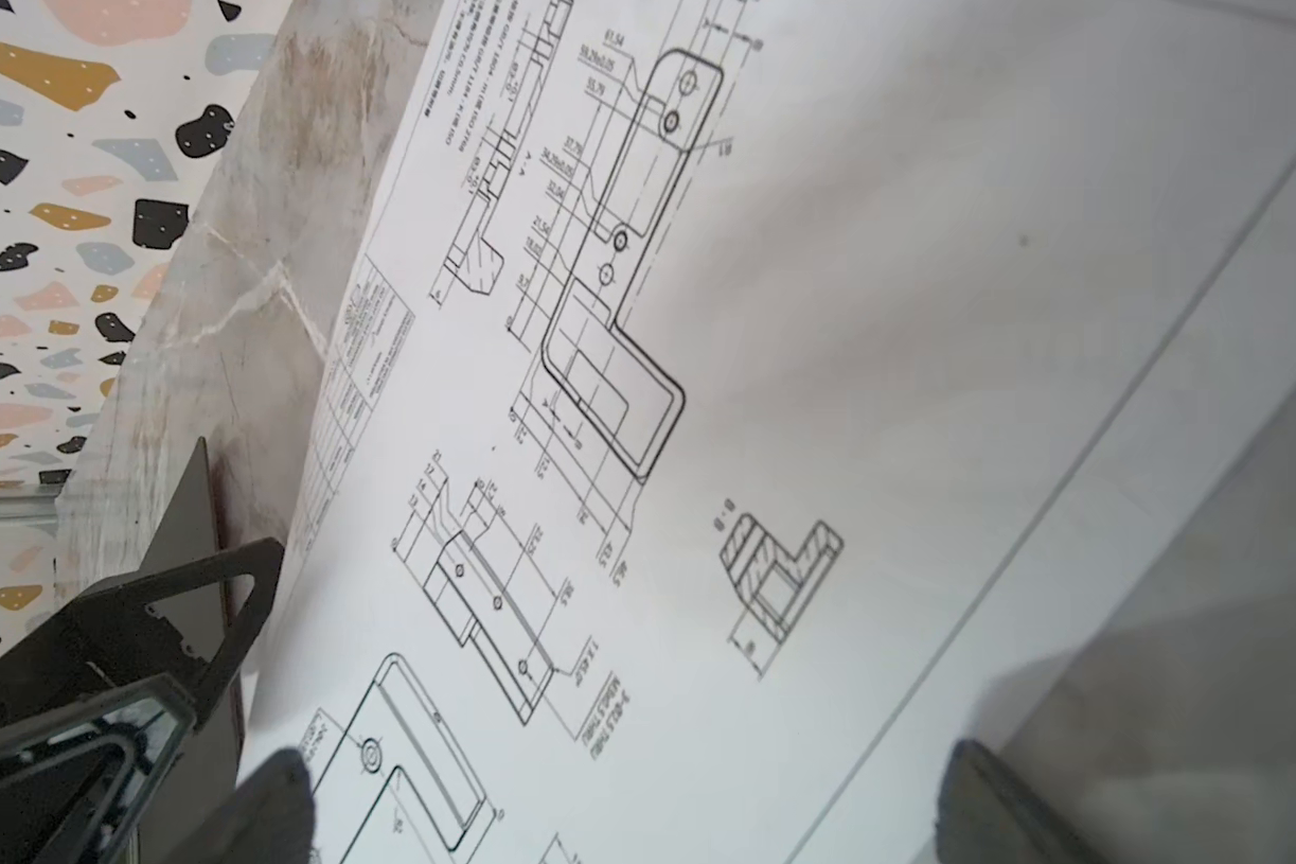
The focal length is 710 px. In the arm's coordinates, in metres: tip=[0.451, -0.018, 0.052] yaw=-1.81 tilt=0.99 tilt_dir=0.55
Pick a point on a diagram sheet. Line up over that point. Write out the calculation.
Diagram sheet: pixel (901, 193)
Where the gripper would land: (771, 725)
Error right in the picture ≈ 0.029 m
Error up in the picture ≈ 0.076 m
Picture right, in the arm's axes = (cos(yaw), sin(yaw)) = (cos(-1.81), sin(-1.81)) = (-0.237, -0.972)
Picture up, in the arm's axes = (-sin(yaw), cos(yaw)) = (0.972, -0.237)
Move = error right × picture right + error up × picture up = 0.029 × (-0.237, -0.972) + 0.076 × (0.972, -0.237) = (0.067, -0.046) m
Target = tip + move = (0.451, -0.018) + (0.067, -0.046) = (0.518, -0.064) m
Length of the move = √(0.067² + (-0.046)²) = 0.081 m
Lined up before the move (within 0.02 m)? 0.081 ≥ 0.02, so no
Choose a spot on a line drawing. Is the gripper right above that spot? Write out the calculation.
Line drawing: pixel (774, 574)
Where the gripper would land: (771, 725)
Error right in the picture ≈ 0.003 m
Error up in the picture ≈ 0.022 m
Picture right, in the arm's axes = (cos(yaw), sin(yaw)) = (cos(-1.81), sin(-1.81)) = (-0.237, -0.972)
Picture up, in the arm's axes = (-sin(yaw), cos(yaw)) = (0.972, -0.237)
Move = error right × picture right + error up × picture up = 0.003 × (-0.237, -0.972) + 0.022 × (0.972, -0.237) = (0.021, -0.008) m
Target = tip + move = (0.451, -0.018) + (0.021, -0.008) = (0.472, -0.026) m
Length of the move = √(0.021² + (-0.008)²) = 0.022 m
Lined up (within 0.02 m)? 0.022 ≥ 0.02, so no
